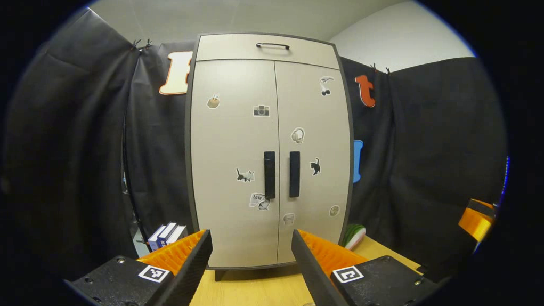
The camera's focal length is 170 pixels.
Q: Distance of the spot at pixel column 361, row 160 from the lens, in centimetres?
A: 89.4 cm.
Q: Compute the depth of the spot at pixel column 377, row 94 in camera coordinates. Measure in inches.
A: 35.1 in.
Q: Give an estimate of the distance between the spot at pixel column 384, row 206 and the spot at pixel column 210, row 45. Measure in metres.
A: 1.406 m.
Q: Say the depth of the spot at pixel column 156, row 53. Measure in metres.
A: 0.632 m.
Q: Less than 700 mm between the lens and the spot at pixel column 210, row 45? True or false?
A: True.
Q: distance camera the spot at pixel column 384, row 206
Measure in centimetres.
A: 97.1 cm.
